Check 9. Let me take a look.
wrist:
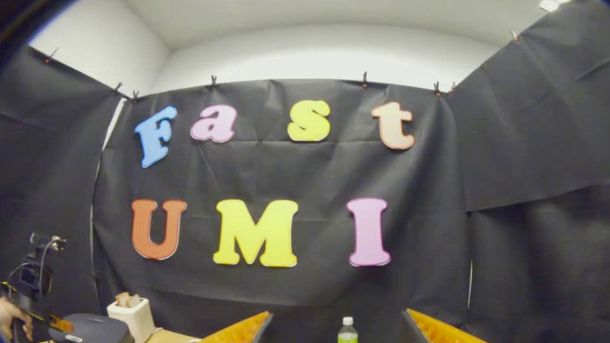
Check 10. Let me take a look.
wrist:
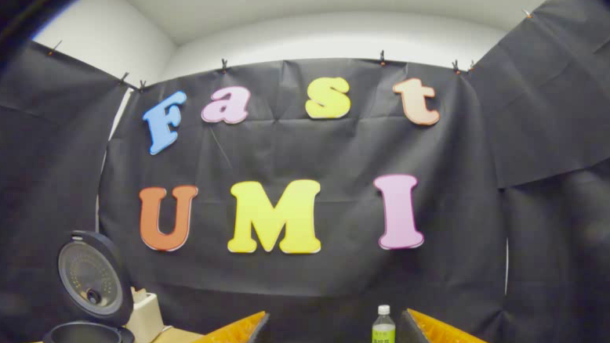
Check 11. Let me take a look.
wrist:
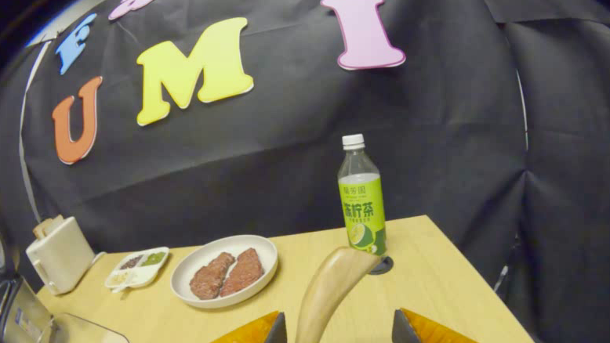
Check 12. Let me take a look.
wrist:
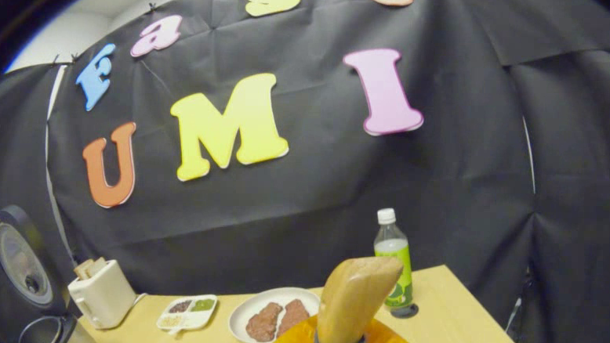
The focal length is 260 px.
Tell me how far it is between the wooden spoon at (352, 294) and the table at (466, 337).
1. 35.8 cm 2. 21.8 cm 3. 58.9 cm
1.
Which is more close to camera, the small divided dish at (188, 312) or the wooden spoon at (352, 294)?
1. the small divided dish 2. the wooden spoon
2.
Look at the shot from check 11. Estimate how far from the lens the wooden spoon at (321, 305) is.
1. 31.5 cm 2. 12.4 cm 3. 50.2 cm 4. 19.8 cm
2.
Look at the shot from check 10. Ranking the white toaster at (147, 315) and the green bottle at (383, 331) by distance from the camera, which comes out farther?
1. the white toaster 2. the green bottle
1.
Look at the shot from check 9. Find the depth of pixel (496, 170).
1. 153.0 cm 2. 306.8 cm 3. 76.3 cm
3.
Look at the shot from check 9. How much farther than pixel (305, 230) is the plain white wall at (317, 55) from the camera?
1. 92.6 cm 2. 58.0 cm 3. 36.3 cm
2.
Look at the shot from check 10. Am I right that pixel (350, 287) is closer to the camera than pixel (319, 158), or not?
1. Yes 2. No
1.
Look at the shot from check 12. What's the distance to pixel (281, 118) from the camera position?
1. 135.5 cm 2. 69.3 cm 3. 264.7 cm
2.
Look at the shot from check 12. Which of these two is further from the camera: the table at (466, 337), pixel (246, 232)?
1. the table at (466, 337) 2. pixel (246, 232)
2.
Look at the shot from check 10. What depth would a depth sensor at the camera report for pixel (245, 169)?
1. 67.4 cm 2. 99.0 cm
2.
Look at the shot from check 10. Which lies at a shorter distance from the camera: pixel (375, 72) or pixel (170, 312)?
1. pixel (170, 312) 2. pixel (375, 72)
1.
